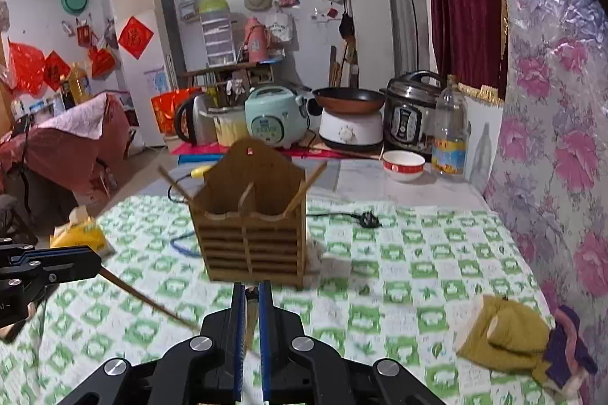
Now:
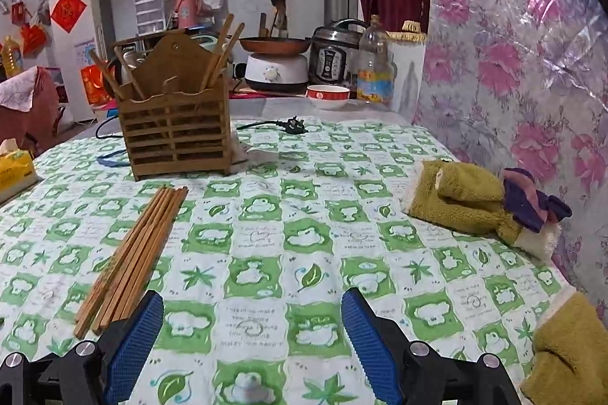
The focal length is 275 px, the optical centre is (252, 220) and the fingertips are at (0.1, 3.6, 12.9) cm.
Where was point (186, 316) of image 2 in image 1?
out of view
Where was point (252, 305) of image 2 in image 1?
out of view
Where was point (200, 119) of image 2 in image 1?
[277, 241]
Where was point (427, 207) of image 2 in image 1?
[475, 351]
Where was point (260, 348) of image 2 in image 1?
out of view
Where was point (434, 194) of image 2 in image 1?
[484, 340]
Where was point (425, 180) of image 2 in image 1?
[480, 323]
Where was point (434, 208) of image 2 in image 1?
[482, 352]
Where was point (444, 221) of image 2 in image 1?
[486, 362]
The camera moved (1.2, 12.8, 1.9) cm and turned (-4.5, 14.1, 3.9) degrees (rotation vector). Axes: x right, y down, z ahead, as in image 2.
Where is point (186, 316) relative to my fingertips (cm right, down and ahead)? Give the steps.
In image 1: out of view, so can't triangulate
Estimated depth ≈ 18.4 cm
Right of the camera ≈ -4.7 cm
Down from the camera ≈ 6.8 cm
Offset = (right, down, depth) - fingertips = (-4.7, 6.8, 18.4) - (0.1, 3.6, 12.9) = (-4.8, 3.2, 5.5) cm
Between the fingers? no
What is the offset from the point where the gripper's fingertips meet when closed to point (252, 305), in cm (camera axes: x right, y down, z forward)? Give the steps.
In image 1: out of view, so can't triangulate
Estimated depth ≈ 19.0 cm
Right of the camera = (x - centre x) × depth / focal length = (252 - 252) × 19.0 / 275 = 0.0 cm
Down from the camera = (y - centre y) × depth / focal length = (305 - 220) × 19.0 / 275 = 5.9 cm
Offset = (right, down, depth) - fingertips = (0.0, 5.9, 19.0) - (0.1, 3.6, 12.9) = (-0.1, 2.3, 6.1) cm
Between the fingers? no
